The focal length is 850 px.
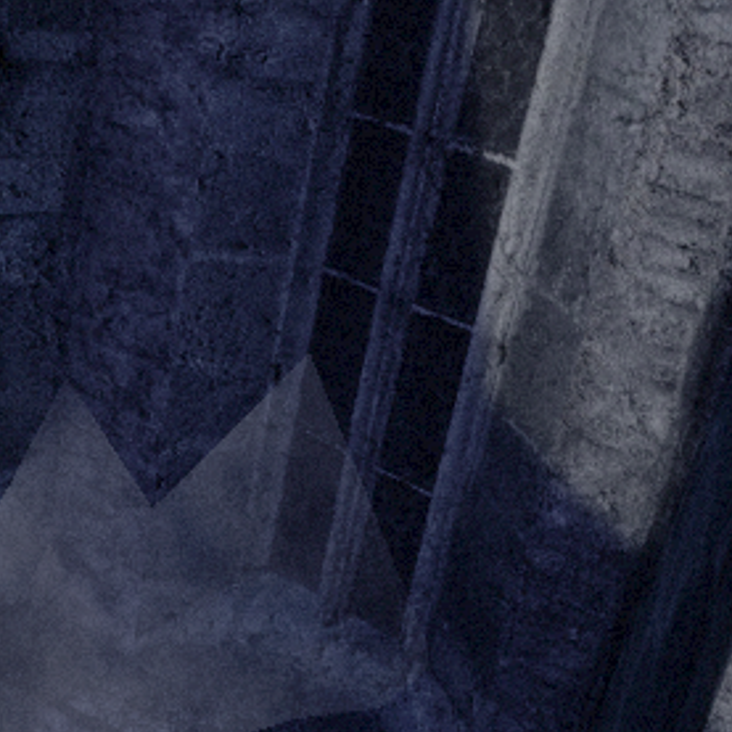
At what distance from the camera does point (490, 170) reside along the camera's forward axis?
2.63 metres

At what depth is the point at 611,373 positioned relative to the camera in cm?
242

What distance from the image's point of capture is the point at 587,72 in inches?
91.0

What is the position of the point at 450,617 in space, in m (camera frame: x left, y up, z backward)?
(-0.33, -0.88, -3.18)

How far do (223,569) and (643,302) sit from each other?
211cm

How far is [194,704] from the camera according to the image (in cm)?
357

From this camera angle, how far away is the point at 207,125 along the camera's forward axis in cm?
274

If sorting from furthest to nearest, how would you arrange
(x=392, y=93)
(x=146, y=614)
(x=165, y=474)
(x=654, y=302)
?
(x=146, y=614)
(x=165, y=474)
(x=392, y=93)
(x=654, y=302)

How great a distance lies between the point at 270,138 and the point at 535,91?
0.90m

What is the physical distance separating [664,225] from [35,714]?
10.3 feet

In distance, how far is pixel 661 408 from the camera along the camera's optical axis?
238 cm

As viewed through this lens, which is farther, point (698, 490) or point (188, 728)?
point (188, 728)

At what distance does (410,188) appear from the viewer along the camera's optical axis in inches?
110

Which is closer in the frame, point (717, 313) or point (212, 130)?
point (717, 313)

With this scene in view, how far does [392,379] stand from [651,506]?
1.01m

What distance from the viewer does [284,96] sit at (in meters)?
2.75

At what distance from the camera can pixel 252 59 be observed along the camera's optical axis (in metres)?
2.67

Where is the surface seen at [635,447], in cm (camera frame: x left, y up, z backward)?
(-80, -23, -246)

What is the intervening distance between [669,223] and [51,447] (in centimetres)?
248

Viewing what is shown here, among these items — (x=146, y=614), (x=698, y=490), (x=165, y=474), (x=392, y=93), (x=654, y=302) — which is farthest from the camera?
(x=146, y=614)

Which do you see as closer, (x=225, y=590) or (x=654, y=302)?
(x=654, y=302)

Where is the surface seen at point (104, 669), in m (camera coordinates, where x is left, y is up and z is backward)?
(0.98, -1.15, -3.70)

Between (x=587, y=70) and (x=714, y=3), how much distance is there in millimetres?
439
